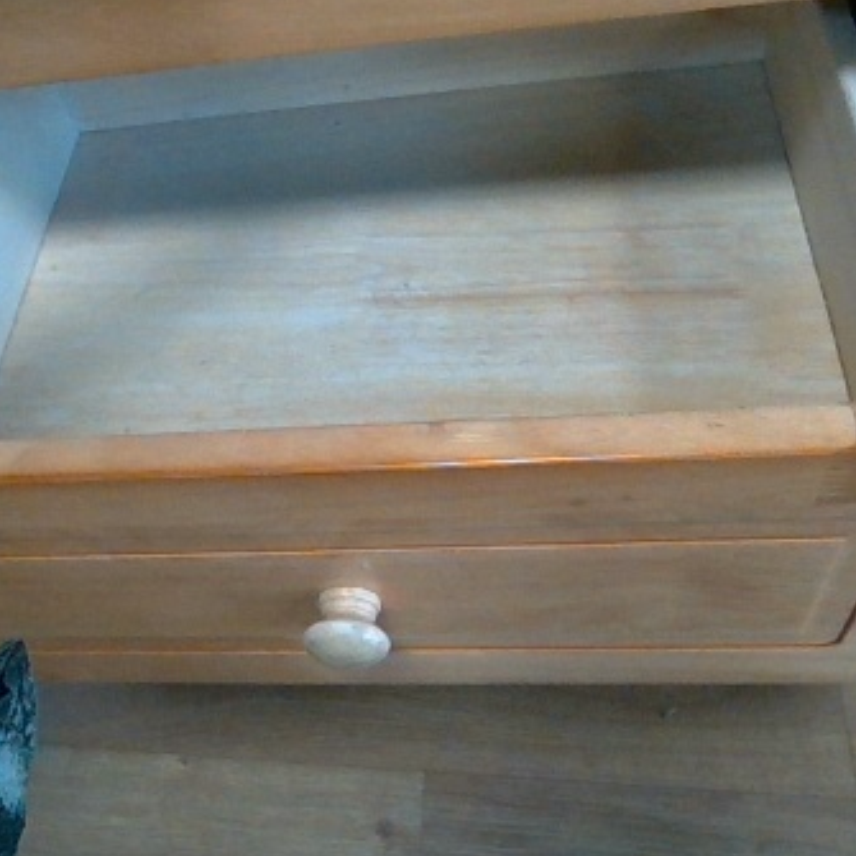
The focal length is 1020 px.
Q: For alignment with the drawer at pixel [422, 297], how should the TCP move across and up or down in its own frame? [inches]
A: Move the gripper 0.8in right and 3.4in down.
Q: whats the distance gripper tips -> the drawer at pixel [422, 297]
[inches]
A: Distance is 12.6in.
